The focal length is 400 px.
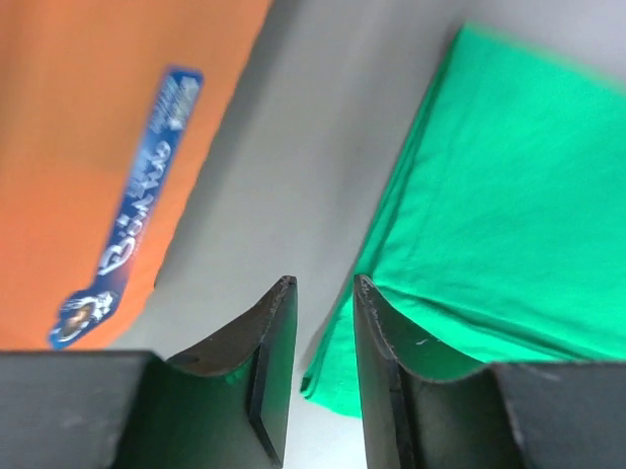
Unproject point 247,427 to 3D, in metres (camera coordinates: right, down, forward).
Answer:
(-0.010, 0.031, 0.062)

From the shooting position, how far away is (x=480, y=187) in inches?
7.65

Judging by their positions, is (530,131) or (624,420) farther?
(530,131)

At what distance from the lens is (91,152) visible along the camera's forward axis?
0.371 feet

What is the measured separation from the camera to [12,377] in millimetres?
34

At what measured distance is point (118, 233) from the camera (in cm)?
15.1

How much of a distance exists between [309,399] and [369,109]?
0.179 m

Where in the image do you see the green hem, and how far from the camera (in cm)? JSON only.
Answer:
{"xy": [519, 193], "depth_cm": 19.0}

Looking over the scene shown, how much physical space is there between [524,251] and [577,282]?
3.0cm

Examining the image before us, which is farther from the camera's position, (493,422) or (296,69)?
(296,69)

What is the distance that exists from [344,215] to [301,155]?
0.040 m

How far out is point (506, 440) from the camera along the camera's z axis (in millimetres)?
31

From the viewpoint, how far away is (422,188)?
20.2 cm

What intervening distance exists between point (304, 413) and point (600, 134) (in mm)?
228

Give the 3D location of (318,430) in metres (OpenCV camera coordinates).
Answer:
(0.004, 0.129, 0.259)

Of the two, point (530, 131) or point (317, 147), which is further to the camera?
point (317, 147)

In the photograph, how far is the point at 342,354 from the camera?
0.785 feet

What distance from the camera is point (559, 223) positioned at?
0.618 ft
